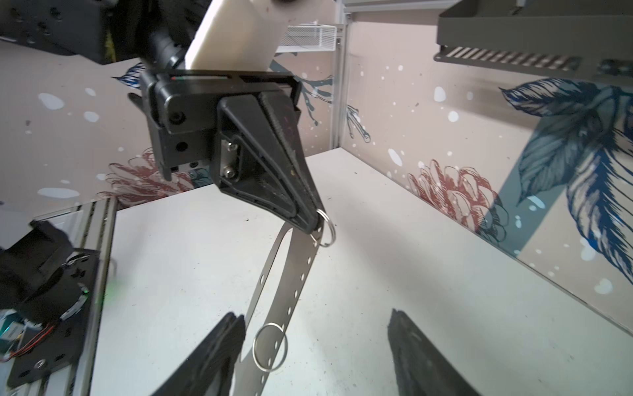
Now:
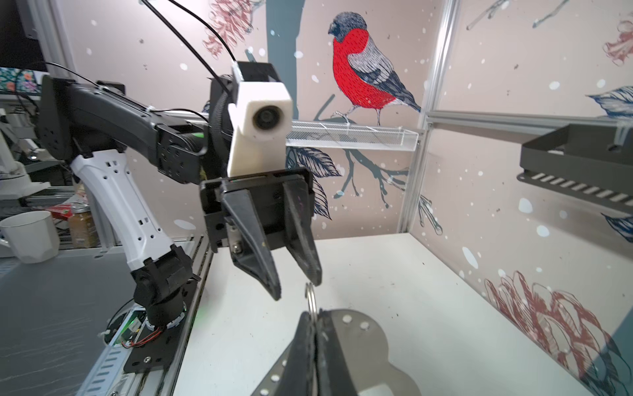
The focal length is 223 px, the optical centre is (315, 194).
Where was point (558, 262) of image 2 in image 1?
[464, 142]
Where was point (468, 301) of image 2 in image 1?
[395, 196]
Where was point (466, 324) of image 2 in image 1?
[394, 216]
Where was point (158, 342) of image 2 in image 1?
[52, 340]
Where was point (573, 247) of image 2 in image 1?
[476, 126]
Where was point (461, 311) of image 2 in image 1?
[390, 205]
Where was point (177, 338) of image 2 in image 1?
[83, 324]
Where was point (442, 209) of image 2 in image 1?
[368, 115]
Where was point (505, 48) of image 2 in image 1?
out of view
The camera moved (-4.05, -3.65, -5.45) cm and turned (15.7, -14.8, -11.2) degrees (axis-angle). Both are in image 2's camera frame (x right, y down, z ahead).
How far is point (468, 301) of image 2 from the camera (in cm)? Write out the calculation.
Same point in image 1: (395, 196)
Lens distortion: small, but non-square pixels can throw off triangulation
Depth by eye: about 57.1 cm
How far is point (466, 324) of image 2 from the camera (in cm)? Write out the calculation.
Same point in image 1: (394, 216)
Lens distortion: small, but non-square pixels can throw off triangulation
Depth by eye: about 50.7 cm
